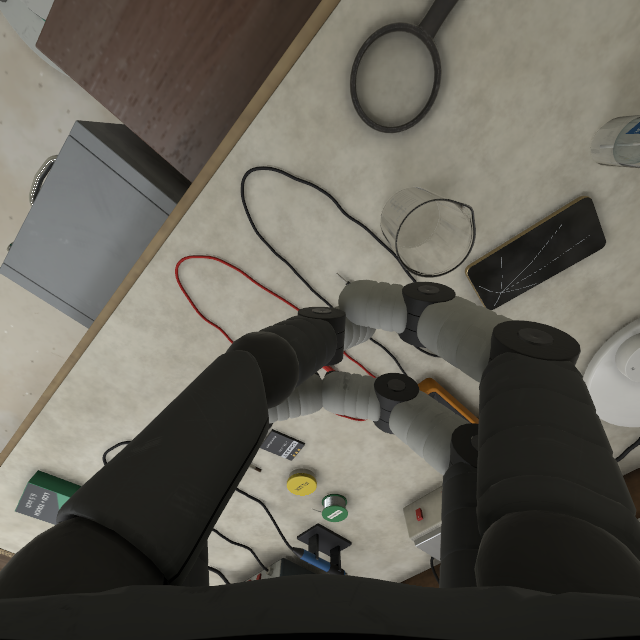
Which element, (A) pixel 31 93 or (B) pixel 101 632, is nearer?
(B) pixel 101 632

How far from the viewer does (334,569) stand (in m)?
0.640

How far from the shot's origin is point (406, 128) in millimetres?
327

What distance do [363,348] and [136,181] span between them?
386mm

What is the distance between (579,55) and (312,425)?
0.535 metres

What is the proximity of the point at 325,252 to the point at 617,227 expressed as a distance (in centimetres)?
33.8

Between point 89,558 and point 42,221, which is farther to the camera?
point 42,221

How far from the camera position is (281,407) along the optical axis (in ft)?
0.395

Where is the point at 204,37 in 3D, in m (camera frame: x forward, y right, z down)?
(0.398, -0.138, -0.338)

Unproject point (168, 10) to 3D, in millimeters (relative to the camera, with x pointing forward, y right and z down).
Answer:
(387, -176, -359)

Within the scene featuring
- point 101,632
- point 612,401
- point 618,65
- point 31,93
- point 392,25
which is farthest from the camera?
point 31,93

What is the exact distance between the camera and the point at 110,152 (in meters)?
0.439

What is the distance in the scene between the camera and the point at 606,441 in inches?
2.06

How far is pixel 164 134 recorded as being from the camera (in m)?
0.446

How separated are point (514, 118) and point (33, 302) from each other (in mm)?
1542

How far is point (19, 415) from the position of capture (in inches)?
58.67

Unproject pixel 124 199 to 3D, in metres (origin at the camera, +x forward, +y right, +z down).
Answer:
(0.466, -0.274, -0.169)

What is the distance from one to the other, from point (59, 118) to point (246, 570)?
4.233ft

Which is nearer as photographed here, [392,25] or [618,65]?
[392,25]

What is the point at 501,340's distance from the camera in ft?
0.250

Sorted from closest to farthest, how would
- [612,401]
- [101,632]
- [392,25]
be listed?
[101,632]
[392,25]
[612,401]

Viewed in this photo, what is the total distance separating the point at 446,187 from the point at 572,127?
5.13 inches

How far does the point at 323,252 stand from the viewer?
399 mm
